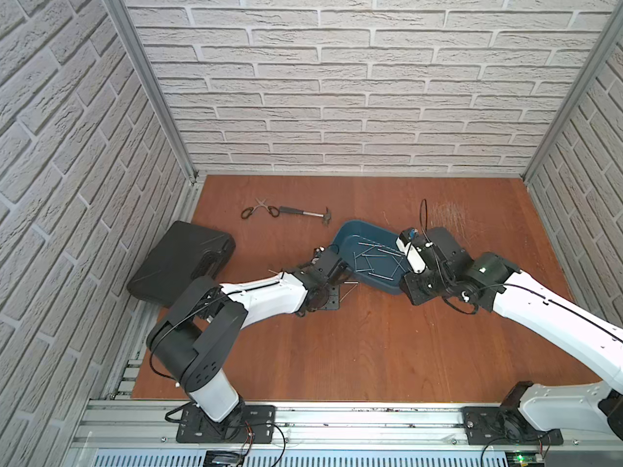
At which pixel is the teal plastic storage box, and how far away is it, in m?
(375, 256), 1.022 m
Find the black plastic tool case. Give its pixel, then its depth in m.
(186, 251), 0.965 m
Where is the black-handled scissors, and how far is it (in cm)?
(247, 213), 112.0 cm
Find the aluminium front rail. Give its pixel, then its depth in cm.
(307, 440), 74.8 cm
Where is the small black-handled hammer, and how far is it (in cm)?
(326, 216), 110.3 cm
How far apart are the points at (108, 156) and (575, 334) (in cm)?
96.9
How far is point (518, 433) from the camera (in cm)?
65.5
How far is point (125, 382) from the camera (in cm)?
83.2
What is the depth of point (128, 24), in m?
0.86
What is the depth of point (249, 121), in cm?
111.4
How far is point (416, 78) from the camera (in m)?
1.00
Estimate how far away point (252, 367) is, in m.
0.83
